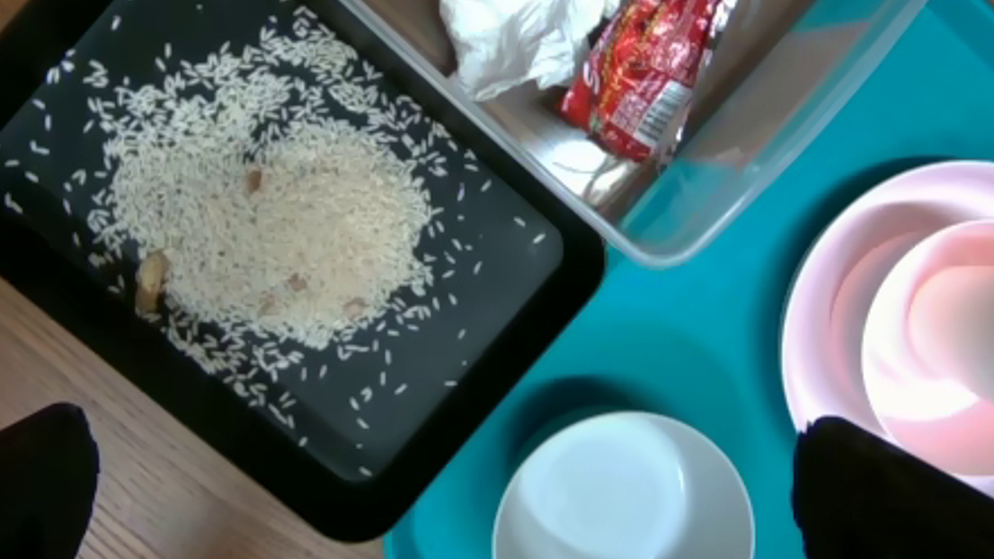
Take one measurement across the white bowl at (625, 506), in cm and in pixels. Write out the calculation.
Physical size ≈ 11.8 cm
Opposite edges: (501, 500), (749, 500)
Size in pixels = 749 − 501 = 248 px
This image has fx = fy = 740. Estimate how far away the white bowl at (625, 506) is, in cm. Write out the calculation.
Distance from the camera = focal length × physical size ÷ size in pixels = 740 × 11.8 ÷ 248 = 35.2 cm
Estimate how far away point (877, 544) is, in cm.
7.9
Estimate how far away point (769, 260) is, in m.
0.376
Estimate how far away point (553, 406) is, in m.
0.371
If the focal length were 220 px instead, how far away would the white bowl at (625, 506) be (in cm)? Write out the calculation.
Distance from the camera = focal length × physical size ÷ size in pixels = 220 × 11.8 ÷ 248 = 10.5 cm
